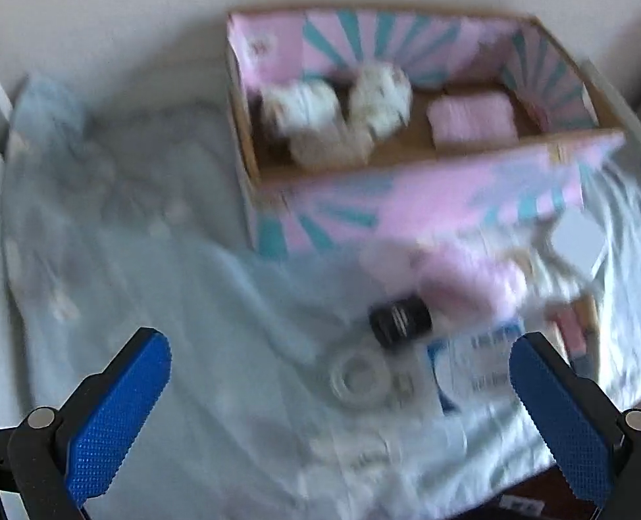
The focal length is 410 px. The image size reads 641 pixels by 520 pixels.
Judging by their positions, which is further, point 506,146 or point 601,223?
point 601,223

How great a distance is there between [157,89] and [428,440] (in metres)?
0.36

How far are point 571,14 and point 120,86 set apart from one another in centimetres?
49.1

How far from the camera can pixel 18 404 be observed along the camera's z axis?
19.3 cm

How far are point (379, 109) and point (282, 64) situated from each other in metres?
0.09

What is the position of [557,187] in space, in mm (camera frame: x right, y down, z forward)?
(204, -61, 302)

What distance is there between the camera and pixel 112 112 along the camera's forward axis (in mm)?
332

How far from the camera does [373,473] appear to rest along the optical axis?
0.809 feet

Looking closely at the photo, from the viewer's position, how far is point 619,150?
375 mm

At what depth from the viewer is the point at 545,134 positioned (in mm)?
356

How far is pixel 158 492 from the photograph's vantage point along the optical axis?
21.9 centimetres

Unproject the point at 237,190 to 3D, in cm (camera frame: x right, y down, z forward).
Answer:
(-6.7, -5.5, 32.0)

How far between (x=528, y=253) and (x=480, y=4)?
24.6cm

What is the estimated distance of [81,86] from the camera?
0.29 m

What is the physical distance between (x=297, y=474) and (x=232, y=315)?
0.390ft

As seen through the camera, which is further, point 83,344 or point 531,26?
point 531,26

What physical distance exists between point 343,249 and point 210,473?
0.19m

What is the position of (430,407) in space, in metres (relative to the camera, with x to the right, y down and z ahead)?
(0.075, 0.103, 0.262)

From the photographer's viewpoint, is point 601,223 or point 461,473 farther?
point 601,223

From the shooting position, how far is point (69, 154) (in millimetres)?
303

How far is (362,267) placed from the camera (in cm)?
30.6
